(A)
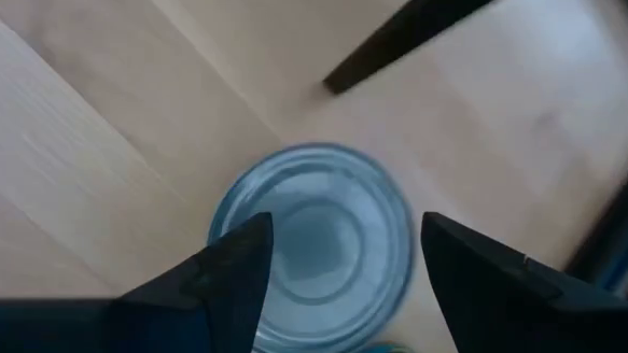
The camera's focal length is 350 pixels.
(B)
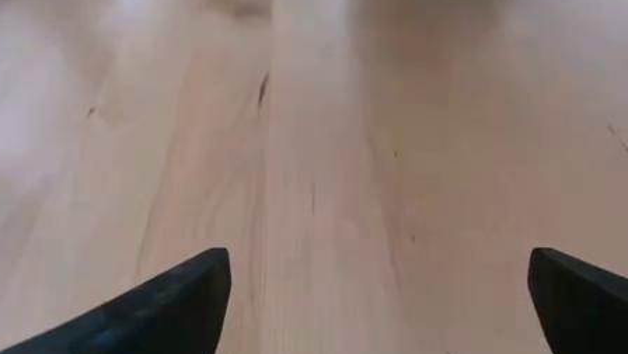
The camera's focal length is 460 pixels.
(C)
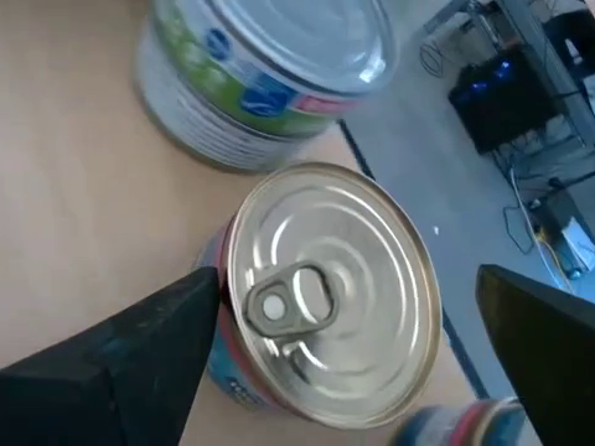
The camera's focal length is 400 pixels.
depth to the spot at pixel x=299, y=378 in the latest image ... 10.7 cm
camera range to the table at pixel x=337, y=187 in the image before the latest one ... 19.2 cm
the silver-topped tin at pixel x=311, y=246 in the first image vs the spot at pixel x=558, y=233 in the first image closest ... The silver-topped tin at pixel x=311, y=246 in the first image
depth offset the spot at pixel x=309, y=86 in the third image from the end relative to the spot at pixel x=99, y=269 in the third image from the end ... 2.7 cm
